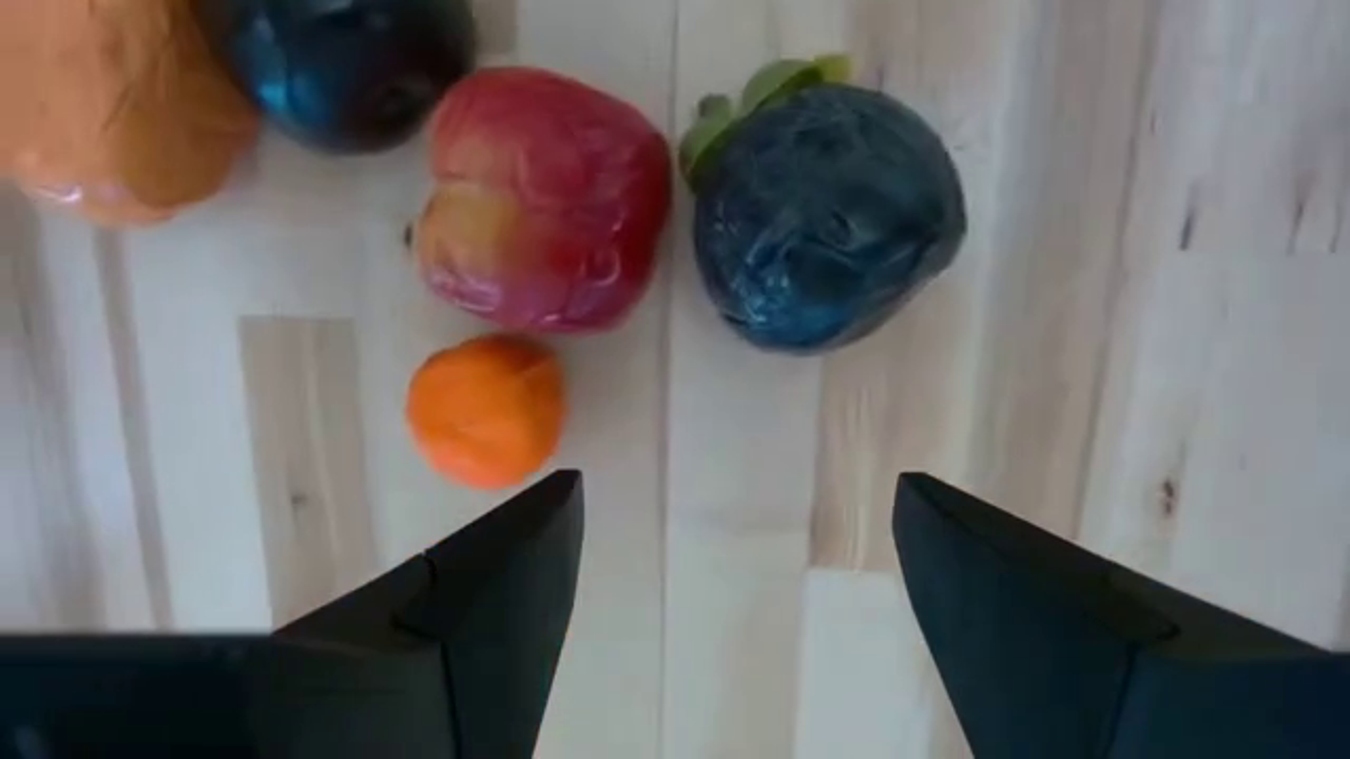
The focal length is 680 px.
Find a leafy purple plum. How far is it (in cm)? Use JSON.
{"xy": [830, 188], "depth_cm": 13.9}
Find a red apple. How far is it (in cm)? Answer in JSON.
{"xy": [541, 201], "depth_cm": 14.4}
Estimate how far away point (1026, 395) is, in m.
0.19
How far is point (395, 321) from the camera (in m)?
0.21
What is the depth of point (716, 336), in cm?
19.8
